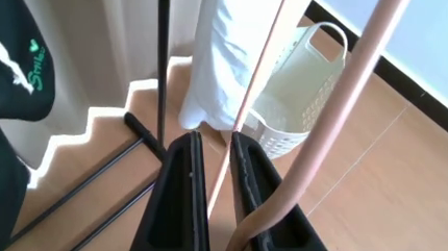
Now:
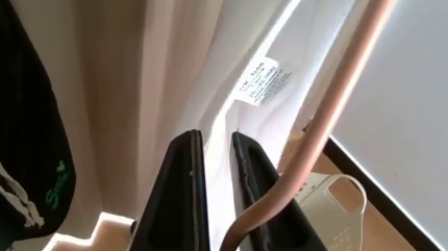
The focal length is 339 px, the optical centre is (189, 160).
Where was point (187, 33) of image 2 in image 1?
out of view
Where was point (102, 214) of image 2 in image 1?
[91, 108]
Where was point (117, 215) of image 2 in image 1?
[105, 107]
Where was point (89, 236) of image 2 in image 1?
[84, 132]
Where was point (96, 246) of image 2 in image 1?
[94, 142]
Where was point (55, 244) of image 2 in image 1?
[56, 148]
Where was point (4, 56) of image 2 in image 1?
out of view
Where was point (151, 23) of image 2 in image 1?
out of view
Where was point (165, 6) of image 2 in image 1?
out of view
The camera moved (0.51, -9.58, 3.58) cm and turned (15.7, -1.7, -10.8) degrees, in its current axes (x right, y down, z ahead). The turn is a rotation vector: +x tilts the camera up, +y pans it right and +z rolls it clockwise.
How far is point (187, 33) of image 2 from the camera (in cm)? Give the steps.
Match in image 1: out of view, so can't triangulate
Estimated depth ≈ 72.6 cm
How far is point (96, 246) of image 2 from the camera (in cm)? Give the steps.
Match in image 1: (94, 142)
Lens distortion: small
Corrected for the turn = (94, 142) rotated by (-15.7, 1.7, 10.8) degrees = (100, 218)
Disparity in y = 218 - 246 = -28 px
Pixels from centre = 218 - 160 = 58 px
Depth = (focal length · move down - pixels from centre · move ahead) / disparity = (339 · (-9.58) - 58 · 3.58) / (-28) = (-3247.62 - 207.64) / (-28) = -3455.26 / (-28) = 123.4 cm
